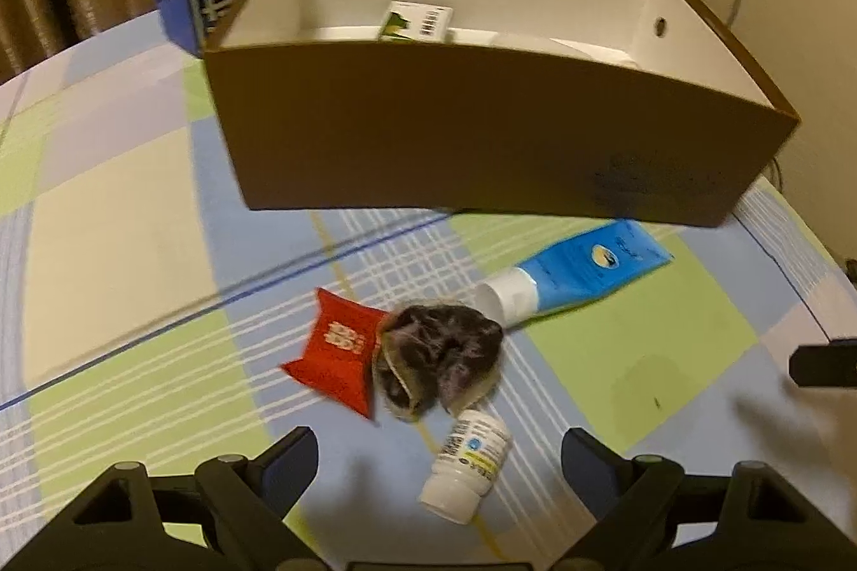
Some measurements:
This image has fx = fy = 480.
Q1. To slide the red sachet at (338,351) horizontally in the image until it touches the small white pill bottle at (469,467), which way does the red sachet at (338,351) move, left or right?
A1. right

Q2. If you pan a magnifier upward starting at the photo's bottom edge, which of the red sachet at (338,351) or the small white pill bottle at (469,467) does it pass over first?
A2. the small white pill bottle

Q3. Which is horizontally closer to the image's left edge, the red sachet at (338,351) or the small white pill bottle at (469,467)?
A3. the red sachet

